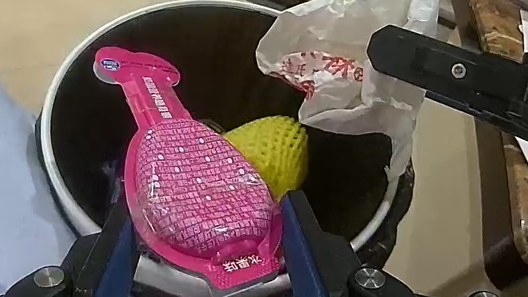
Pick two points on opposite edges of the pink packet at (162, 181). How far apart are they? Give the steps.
Real size ≈ 3.5 cm
Endpoints: (129, 208), (220, 136)
Apparent size = √((220 - 129)² + (208 - 136)²) = 116 px
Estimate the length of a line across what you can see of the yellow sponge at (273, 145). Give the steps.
Real size ≈ 5.4 cm
Endpoints: (254, 121), (303, 180)
Apparent size = √((303 - 254)² + (180 - 121)²) = 77 px
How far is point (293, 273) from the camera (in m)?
0.093
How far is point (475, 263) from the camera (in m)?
0.382
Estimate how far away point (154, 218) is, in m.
0.106
